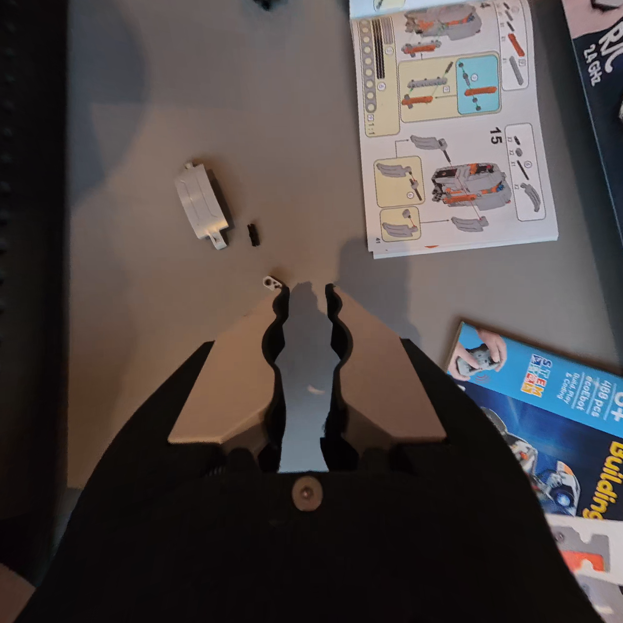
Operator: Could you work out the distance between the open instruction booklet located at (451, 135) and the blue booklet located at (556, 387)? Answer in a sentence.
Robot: I get 19 cm.
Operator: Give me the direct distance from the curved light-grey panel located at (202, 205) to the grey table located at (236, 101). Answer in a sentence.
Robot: The distance is about 9 cm.
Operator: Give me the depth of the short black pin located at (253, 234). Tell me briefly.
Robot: Somewhere near 19 cm.
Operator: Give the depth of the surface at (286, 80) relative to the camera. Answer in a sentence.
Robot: The camera is 20 cm from the surface at (286, 80).
